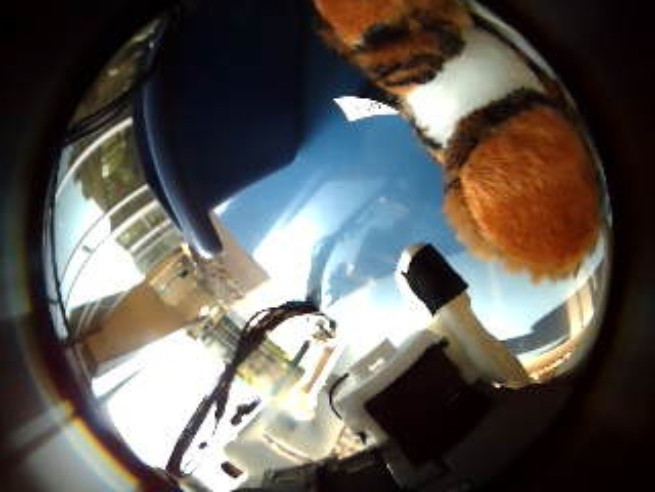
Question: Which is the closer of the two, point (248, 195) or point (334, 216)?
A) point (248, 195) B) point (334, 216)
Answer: B

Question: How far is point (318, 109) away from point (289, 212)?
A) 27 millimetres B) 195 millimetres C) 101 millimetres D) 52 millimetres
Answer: C

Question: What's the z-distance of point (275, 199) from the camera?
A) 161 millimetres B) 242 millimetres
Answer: A

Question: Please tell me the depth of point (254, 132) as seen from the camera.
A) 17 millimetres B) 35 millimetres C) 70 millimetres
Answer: C

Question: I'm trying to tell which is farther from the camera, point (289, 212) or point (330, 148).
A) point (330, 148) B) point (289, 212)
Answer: B

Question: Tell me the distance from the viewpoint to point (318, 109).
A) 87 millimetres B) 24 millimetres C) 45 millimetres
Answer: A

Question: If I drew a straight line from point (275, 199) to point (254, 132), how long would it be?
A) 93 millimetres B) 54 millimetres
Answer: A

